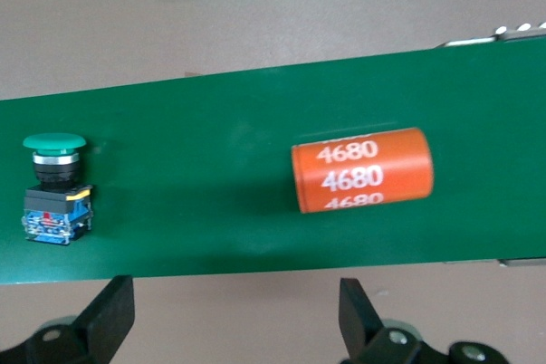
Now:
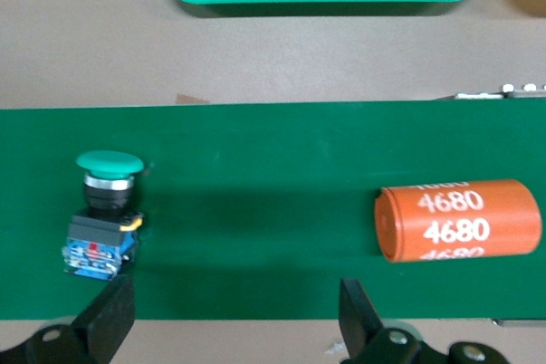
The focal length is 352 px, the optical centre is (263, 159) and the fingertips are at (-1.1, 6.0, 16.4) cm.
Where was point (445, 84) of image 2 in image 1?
[443, 36]
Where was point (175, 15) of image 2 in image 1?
out of view
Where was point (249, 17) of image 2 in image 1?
out of view
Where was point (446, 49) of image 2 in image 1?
[442, 1]
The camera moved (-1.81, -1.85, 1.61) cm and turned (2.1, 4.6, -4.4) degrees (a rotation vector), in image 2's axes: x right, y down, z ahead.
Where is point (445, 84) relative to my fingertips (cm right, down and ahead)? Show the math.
Same point in image 1: (443, 36)
Lens distortion: small
Without the rotation = (443, 36) rotated by (-2.1, -4.6, 4.4) degrees = (415, 67)
Disparity in x = 415 - 445 = -30 px
Pixels from centre = 415 - 263 = 152 px
Depth = (focal length * move right - pixels from centre * move ahead) / disparity = (352 * (-1.81) - 152 * 1.61) / (-30) = (-637.12 - 244.72) / (-30) = -881.84 / (-30) = 29.4 cm
Right of the camera: about 15.4 cm
Down from the camera: about -6.3 cm
From the fingertips = (right, down, depth) - fingertips = (15.4, -6.3, 29.4) - (-1.1, 6.0, 16.4) = (16.5, -12.3, 13.0) cm
Would the fingertips close on that exact spot? no
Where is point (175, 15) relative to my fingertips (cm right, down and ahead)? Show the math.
Same point in image 1: out of view, so can't triangulate
Depth by eye: about 29.7 cm
Right of the camera = (x - centre x) * depth / focal length = (175 - 263) * 29.7 / 352 = -7.4 cm
Down from the camera = (y - centre y) * depth / focal length = (15 - 159) * 29.7 / 352 = -12.2 cm
From the fingertips = (right, down, depth) - fingertips = (-7.4, -12.2, 29.7) - (-1.1, 6.0, 16.4) = (-6.3, -18.2, 13.3) cm
Would the fingertips close on that exact spot? no
